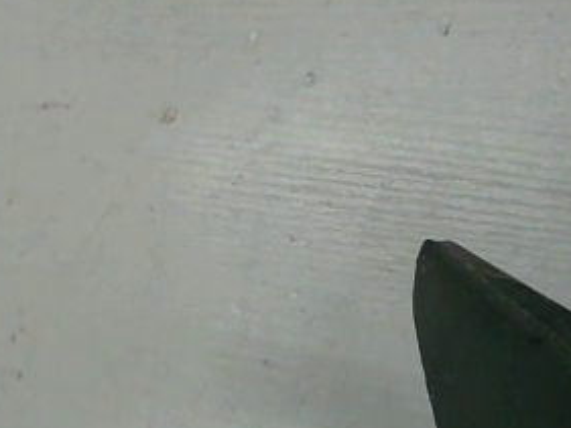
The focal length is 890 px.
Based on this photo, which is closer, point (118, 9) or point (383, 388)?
point (383, 388)

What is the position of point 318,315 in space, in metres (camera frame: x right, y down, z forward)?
(0.008, 0.026, 0.230)

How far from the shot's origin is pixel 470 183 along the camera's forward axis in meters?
0.221

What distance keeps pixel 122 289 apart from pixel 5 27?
0.320 ft

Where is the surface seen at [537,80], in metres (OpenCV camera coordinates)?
(0.061, -0.033, 0.218)

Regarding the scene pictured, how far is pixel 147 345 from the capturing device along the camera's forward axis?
24.6 centimetres

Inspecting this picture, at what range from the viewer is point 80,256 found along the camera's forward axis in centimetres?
25.7

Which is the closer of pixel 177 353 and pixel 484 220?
pixel 484 220

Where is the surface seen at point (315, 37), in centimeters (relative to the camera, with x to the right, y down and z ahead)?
(0.8, -4.8, 24.0)

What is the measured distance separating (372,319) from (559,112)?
68 mm

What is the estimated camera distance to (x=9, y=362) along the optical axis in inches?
10.29

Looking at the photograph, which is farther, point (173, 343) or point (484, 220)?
point (173, 343)

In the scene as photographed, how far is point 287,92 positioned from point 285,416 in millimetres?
86

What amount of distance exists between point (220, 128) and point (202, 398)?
7.4 centimetres

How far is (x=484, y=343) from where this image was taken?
0.383 ft

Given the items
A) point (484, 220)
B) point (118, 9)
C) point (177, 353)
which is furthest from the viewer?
point (118, 9)

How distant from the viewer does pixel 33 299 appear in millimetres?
261

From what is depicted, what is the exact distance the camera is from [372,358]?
0.735ft

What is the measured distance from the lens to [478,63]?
8.80 inches

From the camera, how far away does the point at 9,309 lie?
0.264 meters

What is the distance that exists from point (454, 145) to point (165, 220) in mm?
82

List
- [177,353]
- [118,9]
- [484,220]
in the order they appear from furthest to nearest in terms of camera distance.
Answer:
1. [118,9]
2. [177,353]
3. [484,220]
